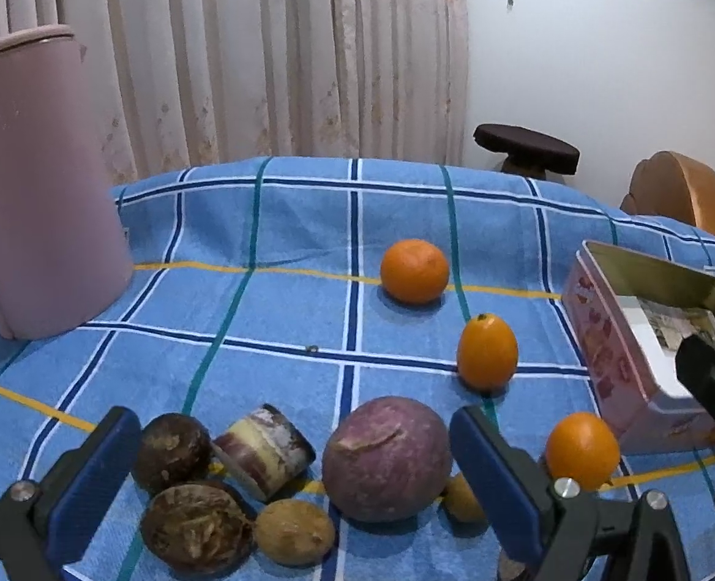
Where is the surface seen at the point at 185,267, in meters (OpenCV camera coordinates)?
(-0.134, -0.019, 0.272)

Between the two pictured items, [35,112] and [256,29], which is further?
[256,29]

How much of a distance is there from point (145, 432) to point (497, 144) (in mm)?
1971

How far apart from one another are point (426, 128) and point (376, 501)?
80.95 inches

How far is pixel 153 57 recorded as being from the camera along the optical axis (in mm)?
664

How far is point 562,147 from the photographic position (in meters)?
1.721

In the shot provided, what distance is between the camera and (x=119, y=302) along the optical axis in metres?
0.237

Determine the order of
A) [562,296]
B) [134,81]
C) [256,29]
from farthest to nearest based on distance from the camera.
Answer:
[256,29], [134,81], [562,296]

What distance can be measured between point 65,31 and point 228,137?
0.942 m

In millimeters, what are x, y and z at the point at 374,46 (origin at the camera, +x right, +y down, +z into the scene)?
(115, -1016, 1329)

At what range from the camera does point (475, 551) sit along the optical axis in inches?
4.70

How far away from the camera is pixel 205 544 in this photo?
9.8 centimetres

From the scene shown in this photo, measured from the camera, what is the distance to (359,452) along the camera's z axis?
11.3 cm

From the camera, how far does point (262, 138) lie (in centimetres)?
106.2

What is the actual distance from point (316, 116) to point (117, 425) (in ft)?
4.171

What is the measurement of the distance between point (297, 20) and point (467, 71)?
4.850 feet

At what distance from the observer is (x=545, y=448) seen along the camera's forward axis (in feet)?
0.491

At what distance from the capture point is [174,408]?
166 millimetres

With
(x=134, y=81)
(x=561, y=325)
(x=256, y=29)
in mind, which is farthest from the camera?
(x=256, y=29)

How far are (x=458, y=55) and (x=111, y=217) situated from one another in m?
2.304

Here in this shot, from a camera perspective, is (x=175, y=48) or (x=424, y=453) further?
(x=175, y=48)

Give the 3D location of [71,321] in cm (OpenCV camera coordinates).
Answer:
(-20.0, 2.1, 20.8)

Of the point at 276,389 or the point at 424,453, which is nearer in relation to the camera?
the point at 424,453
